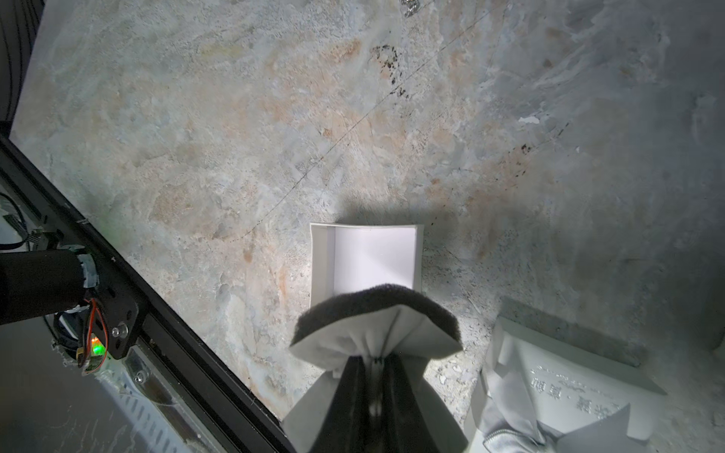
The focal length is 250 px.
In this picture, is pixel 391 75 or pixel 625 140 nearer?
pixel 625 140

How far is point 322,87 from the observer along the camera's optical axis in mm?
205

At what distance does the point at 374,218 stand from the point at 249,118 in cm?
14.4

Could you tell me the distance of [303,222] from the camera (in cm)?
20.9

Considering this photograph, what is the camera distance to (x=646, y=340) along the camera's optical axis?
0.470 ft

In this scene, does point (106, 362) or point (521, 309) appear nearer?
point (521, 309)

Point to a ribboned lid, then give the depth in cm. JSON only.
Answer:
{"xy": [569, 388], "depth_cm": 13.2}

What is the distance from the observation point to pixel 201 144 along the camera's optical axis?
24.5 cm

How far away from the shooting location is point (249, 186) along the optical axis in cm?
22.7

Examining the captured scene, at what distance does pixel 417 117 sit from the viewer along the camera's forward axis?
7.15 inches

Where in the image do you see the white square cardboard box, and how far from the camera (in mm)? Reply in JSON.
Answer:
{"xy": [372, 258], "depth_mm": 191}

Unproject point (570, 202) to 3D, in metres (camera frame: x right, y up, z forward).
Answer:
(0.122, 0.012, 0.154)

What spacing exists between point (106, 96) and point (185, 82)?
0.125m

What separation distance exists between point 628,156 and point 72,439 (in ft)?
1.921

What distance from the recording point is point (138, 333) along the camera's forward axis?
0.877 ft

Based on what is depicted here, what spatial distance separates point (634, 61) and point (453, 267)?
0.151 metres

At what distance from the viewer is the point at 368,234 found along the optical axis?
192 mm

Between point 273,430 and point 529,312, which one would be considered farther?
point 273,430

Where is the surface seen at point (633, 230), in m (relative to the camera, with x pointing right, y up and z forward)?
(0.151, -0.003, 0.145)
